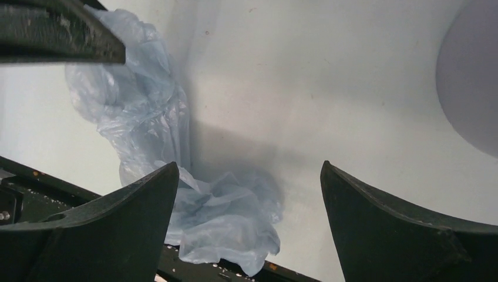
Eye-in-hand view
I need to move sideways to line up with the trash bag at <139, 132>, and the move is 114 millimetres to the left.
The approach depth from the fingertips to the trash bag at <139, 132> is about 91 millimetres.
